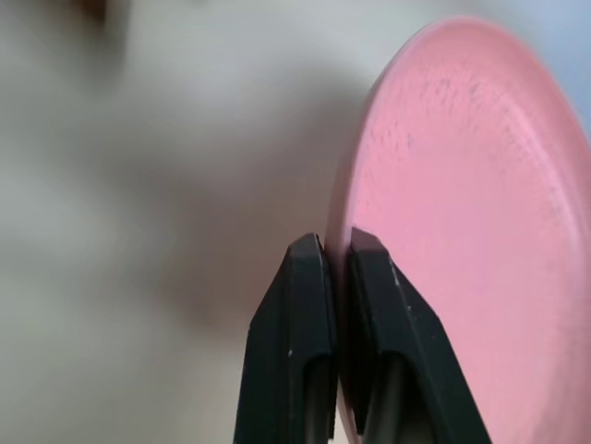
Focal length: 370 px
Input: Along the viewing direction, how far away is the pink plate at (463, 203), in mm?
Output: 152
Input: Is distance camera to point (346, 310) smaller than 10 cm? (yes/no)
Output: Yes.
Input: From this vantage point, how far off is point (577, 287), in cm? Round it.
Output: 20
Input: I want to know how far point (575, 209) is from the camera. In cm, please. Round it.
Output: 20
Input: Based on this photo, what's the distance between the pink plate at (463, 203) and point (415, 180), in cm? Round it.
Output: 3
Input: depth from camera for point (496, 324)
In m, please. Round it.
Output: 0.15
